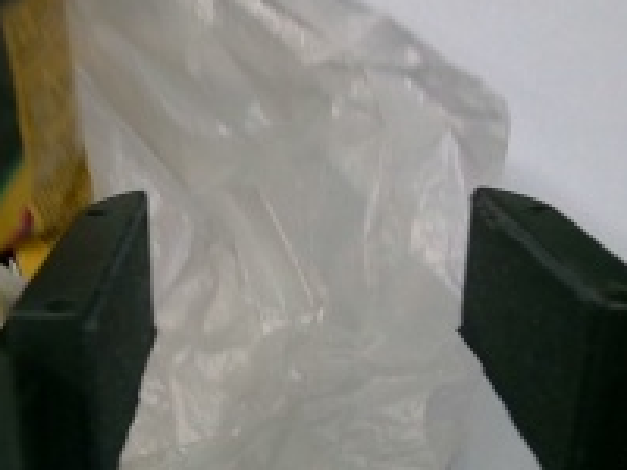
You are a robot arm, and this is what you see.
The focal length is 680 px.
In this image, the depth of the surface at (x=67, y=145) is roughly 16 cm.
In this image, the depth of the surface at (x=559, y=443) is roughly 8 cm.
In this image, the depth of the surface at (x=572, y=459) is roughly 8 cm.
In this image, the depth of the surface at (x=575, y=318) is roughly 8 cm.
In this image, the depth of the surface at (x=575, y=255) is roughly 8 cm.
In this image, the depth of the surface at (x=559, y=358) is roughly 8 cm.
